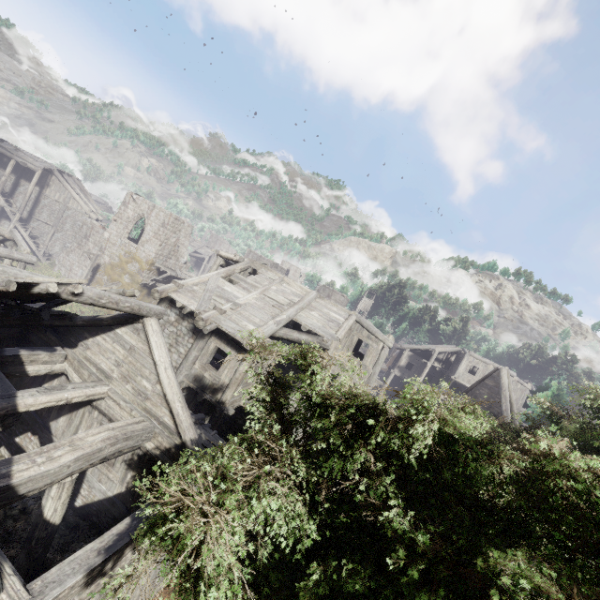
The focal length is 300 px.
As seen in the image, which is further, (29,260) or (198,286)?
(29,260)

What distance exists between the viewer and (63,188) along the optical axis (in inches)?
1378

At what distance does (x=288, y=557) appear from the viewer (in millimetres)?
4891

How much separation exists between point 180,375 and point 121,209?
78.3 ft

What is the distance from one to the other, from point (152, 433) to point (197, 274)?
5120 cm

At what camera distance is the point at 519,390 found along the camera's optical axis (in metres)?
30.2

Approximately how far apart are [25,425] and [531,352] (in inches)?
3573

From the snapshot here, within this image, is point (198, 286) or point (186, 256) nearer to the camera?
point (198, 286)

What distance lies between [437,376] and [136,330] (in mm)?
33396

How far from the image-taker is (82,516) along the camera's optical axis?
383 inches

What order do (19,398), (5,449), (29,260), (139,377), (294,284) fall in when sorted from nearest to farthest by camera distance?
(19,398) → (139,377) → (5,449) → (294,284) → (29,260)

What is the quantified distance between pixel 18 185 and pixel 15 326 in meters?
34.5

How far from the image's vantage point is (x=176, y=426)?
8.47 meters

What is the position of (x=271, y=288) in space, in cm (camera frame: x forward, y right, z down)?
(1585, -151, -62)

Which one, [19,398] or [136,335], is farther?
[136,335]

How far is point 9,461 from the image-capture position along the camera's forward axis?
582 cm

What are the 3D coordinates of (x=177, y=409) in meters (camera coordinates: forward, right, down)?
(8.56, -3.49, 3.12)

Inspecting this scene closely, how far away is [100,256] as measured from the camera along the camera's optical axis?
29188 millimetres

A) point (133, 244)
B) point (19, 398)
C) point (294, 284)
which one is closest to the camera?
point (19, 398)

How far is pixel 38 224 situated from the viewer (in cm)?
3478

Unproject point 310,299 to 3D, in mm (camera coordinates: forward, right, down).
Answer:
(15648, 562, -24)

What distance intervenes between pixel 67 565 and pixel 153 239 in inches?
1075

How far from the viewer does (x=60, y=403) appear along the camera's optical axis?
8.11m
